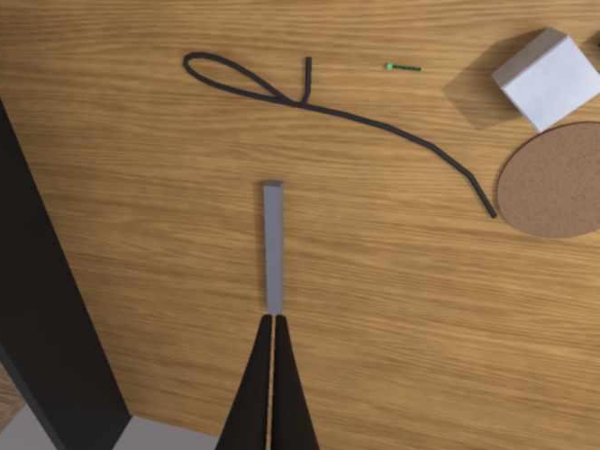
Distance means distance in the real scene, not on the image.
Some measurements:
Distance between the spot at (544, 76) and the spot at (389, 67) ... 3.9 in
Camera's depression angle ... 56 deg
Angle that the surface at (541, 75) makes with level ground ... 0 deg
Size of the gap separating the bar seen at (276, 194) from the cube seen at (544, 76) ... 7.1 in
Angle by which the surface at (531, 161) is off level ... 0 deg
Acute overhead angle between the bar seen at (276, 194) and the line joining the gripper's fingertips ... 87 deg
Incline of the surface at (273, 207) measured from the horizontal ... 0 deg
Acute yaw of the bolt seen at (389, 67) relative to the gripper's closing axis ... 1 deg
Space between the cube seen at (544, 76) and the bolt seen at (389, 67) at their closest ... 1.9 in
